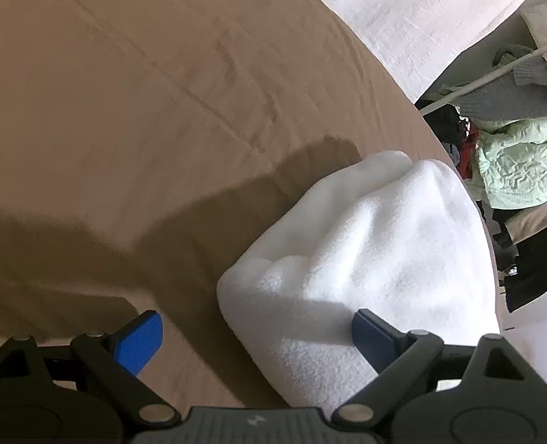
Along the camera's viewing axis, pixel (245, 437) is 5.7cm out.
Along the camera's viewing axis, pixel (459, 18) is 69.5cm out.
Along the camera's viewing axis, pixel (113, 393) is 6.7cm out.
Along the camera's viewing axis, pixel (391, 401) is 6.6cm out.
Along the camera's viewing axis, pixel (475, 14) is 67.7cm out.
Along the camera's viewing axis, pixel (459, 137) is 115.3cm out.
